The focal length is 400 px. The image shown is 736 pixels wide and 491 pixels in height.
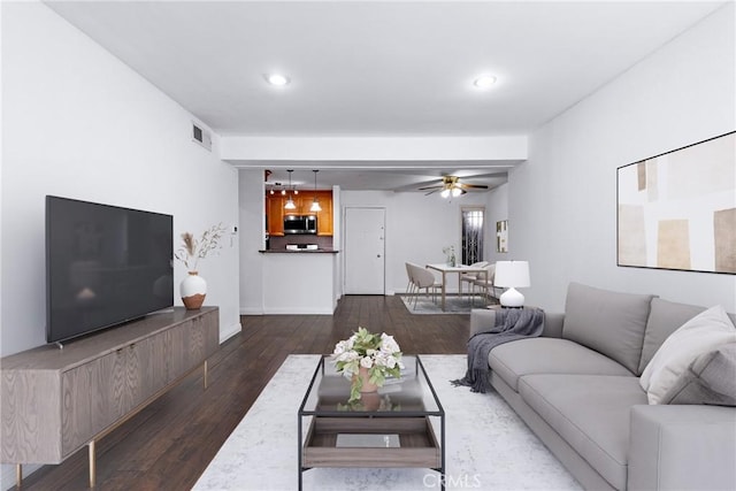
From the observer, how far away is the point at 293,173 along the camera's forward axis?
24.1ft

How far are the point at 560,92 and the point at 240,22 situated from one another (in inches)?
107

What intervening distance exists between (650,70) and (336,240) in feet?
21.3

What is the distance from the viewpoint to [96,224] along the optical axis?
230 centimetres

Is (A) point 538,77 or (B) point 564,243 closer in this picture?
(A) point 538,77

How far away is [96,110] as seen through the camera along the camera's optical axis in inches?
106

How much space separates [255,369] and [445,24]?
10.8 feet

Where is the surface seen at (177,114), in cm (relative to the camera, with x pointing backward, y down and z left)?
(-381, -125, 181)

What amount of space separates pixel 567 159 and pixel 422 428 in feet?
10.3

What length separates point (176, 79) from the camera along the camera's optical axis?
329cm

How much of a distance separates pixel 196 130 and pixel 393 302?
17.1ft

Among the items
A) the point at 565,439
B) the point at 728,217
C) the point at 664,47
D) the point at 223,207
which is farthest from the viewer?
the point at 223,207

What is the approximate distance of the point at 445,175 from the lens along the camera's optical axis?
288 inches

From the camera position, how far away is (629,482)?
1456mm

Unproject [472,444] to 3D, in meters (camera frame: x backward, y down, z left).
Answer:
(-2.36, 1.17, -0.61)

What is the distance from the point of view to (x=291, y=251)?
6.81 meters

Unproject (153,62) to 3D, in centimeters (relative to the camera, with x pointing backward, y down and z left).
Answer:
(-299, -136, 160)

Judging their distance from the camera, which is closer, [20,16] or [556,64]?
[20,16]

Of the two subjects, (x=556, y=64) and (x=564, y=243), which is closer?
(x=556, y=64)

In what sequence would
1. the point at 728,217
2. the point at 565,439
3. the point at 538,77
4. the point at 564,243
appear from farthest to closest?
the point at 564,243
the point at 538,77
the point at 728,217
the point at 565,439

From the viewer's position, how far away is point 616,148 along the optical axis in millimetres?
3240

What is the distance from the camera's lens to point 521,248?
16.9 feet

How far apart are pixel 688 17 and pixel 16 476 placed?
445 cm
